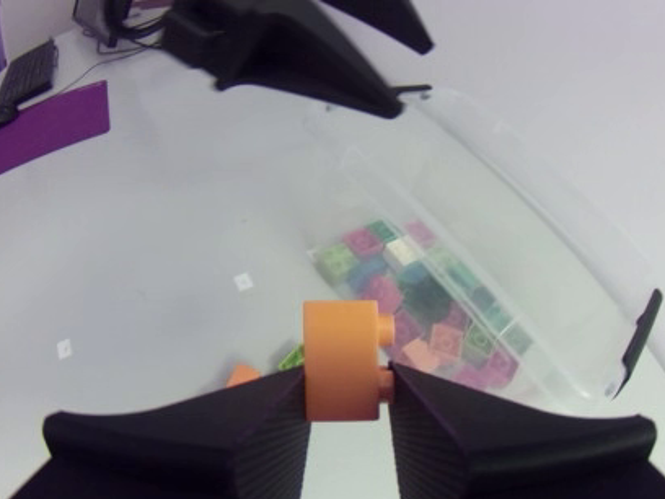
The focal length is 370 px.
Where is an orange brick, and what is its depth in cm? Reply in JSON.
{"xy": [343, 359], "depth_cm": 9.2}
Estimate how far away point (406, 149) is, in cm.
35.7
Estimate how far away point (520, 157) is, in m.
0.308
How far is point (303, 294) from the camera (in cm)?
36.6
